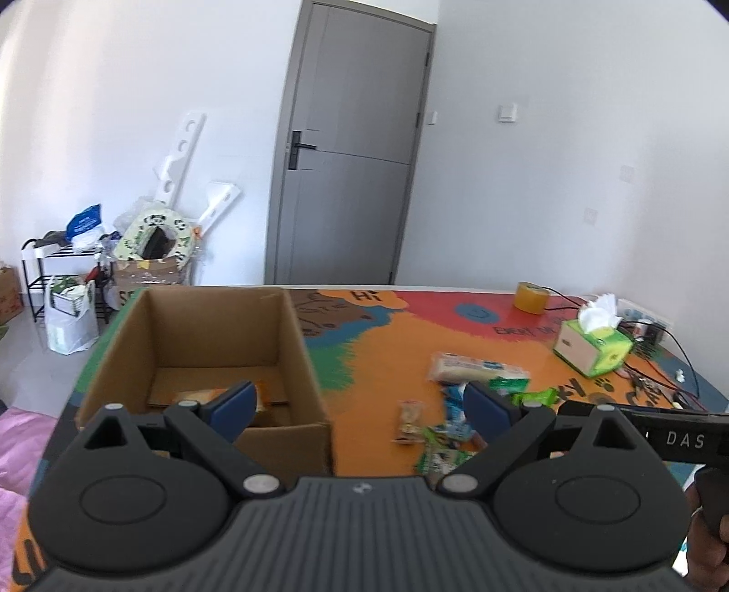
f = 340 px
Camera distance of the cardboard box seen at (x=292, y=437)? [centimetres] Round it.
17 centimetres
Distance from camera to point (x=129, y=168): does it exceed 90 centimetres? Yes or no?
yes
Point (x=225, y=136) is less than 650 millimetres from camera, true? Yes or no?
no
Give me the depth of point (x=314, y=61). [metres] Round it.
1.58 metres
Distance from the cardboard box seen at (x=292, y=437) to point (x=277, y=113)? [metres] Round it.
1.92 metres
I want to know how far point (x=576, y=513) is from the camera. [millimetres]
44 millimetres
